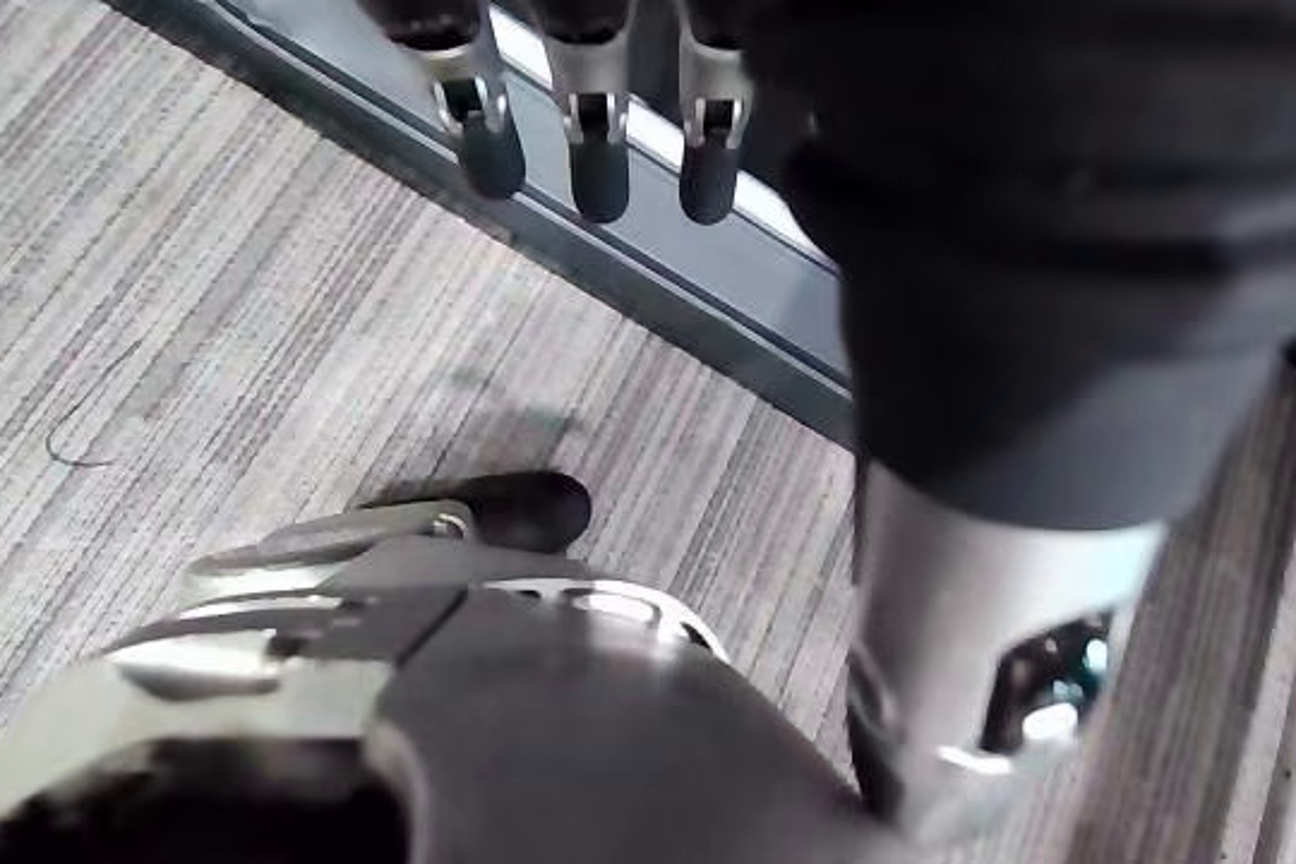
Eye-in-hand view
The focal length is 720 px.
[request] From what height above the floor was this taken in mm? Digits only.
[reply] 587
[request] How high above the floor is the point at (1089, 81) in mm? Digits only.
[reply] 552
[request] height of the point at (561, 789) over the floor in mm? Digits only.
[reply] 479
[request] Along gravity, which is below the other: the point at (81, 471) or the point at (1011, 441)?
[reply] point at (81, 471)
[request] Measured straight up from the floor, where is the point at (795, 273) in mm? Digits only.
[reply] 138
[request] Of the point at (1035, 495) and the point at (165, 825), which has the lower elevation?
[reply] point at (165, 825)
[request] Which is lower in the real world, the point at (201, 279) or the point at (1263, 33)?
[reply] point at (201, 279)
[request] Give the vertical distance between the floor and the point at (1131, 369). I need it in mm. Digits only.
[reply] 542
